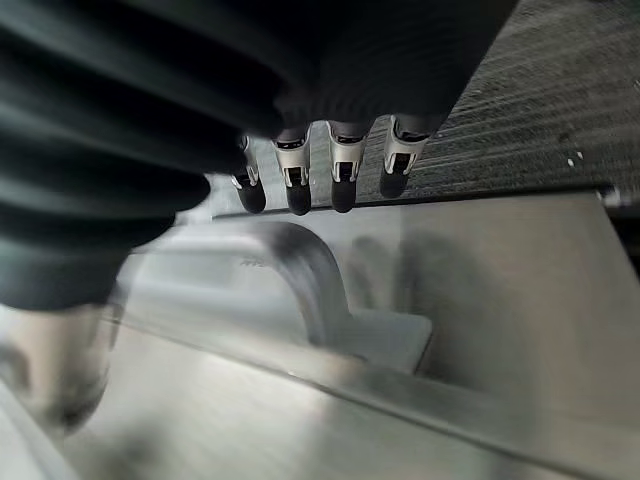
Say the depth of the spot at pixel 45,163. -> ~62 mm
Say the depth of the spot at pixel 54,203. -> ~71 mm
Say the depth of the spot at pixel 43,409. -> ~118 mm
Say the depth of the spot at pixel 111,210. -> ~71 mm
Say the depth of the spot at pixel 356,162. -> ~161 mm
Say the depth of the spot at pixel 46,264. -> ~92 mm
